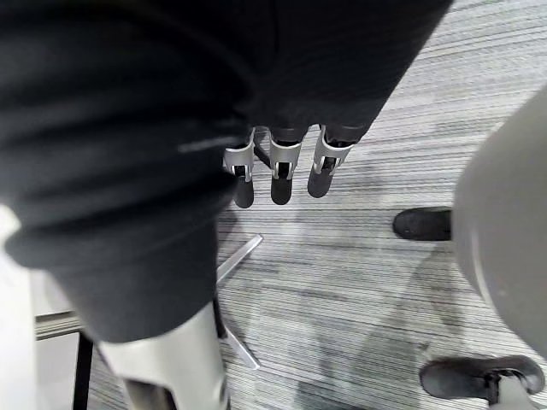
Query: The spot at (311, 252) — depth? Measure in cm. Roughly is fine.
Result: It's 60 centimetres away.
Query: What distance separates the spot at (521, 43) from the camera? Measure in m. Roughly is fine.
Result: That's 0.46 metres.
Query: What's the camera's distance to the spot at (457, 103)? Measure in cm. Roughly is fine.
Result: Looks like 50 centimetres.
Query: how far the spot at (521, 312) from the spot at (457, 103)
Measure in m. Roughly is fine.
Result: ~0.50 metres
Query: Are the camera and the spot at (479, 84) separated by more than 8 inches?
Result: Yes
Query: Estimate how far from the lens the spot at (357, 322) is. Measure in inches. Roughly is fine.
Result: Depth: 21 inches.
